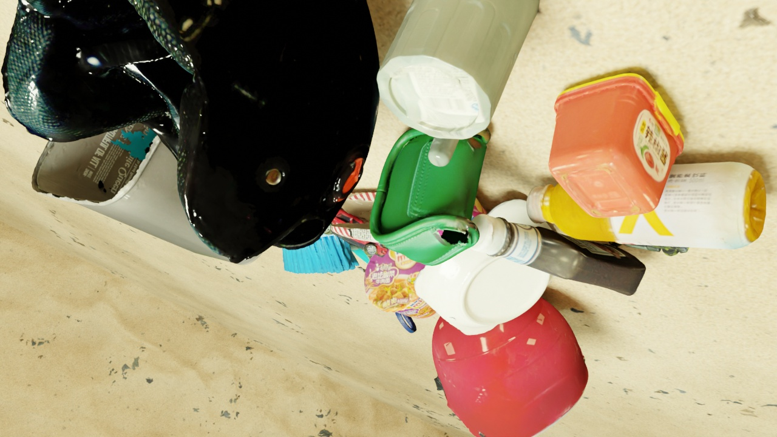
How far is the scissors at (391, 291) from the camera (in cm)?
91.2
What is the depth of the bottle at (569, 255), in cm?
56.0
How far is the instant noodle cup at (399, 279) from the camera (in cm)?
84.3
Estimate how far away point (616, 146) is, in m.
0.387
